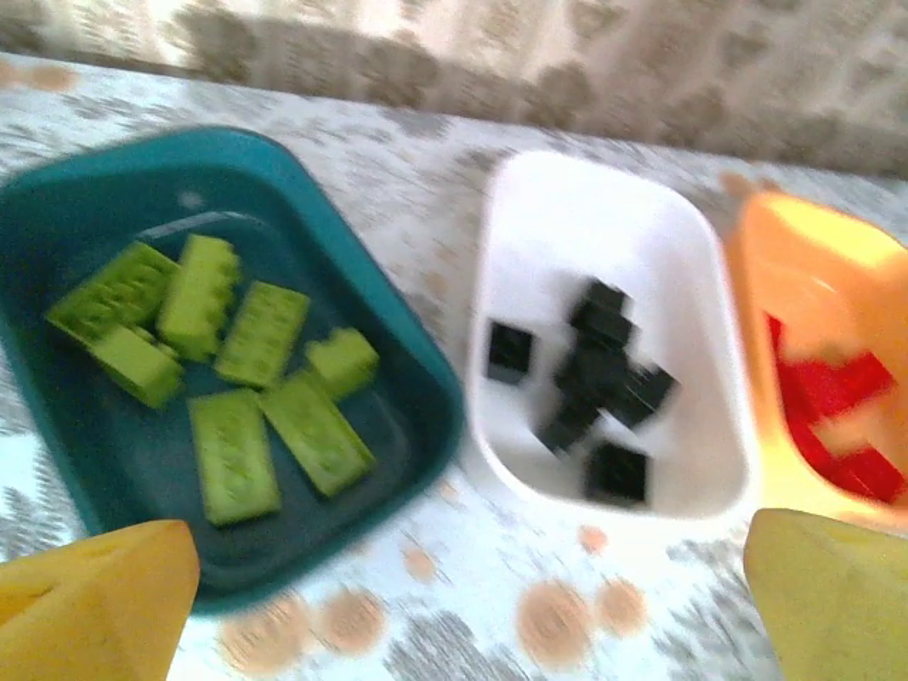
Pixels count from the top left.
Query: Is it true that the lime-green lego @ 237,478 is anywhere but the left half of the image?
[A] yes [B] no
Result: [B]
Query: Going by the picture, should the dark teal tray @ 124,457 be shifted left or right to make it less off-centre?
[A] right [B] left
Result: [A]
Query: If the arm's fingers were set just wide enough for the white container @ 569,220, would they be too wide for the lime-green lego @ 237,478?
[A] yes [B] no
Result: [A]
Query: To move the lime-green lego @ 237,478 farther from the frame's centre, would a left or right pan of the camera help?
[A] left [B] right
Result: [B]
